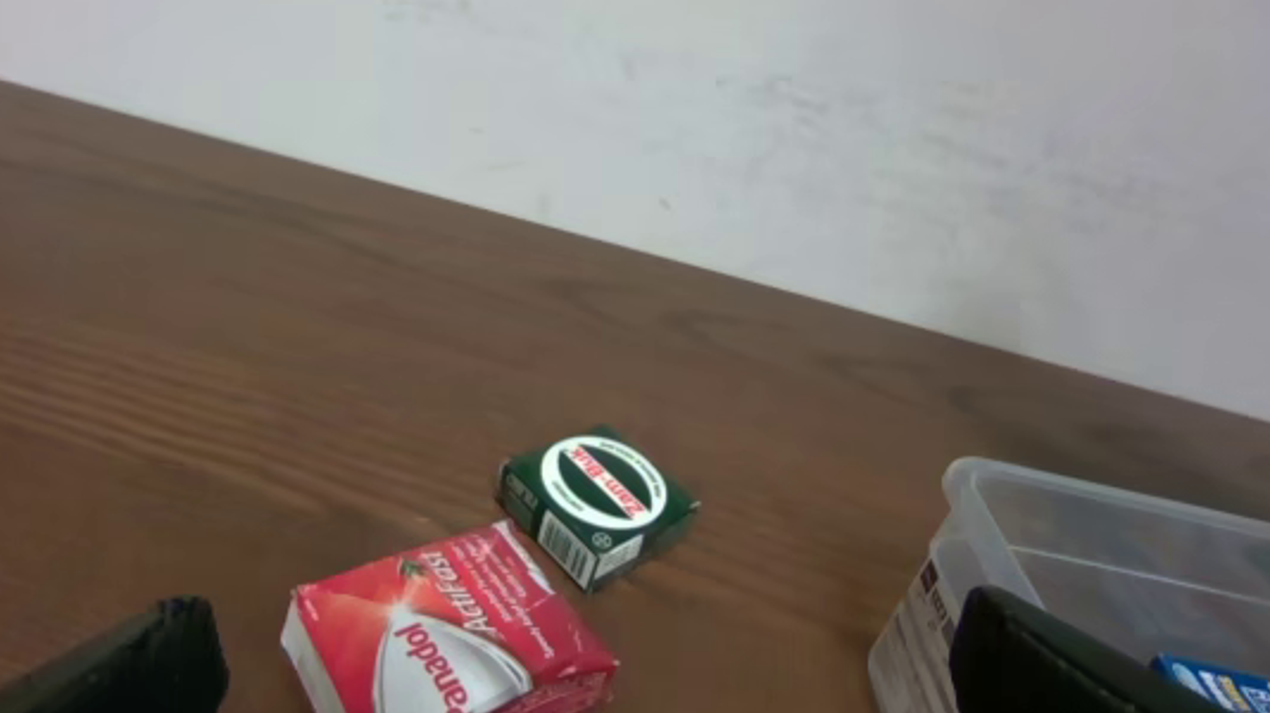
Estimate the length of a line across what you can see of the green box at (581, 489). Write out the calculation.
Real size ≈ 6.5 cm
Opposite edges: (539, 449), (649, 554)
Size in the image = √((649 − 539)² + (554 − 449)²) = 152 px
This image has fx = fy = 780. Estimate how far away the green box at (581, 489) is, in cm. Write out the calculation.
Distance from the camera = focal length × real size ÷ size in the image = 780 × 6.5 ÷ 152 = 33.4 cm
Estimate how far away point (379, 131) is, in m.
0.578
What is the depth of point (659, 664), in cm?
29.5
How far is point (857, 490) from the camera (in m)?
0.419
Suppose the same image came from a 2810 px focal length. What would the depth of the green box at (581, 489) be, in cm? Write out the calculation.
Distance from the camera = focal length × real size ÷ size in the image = 2810 × 6.5 ÷ 152 = 120.2 cm
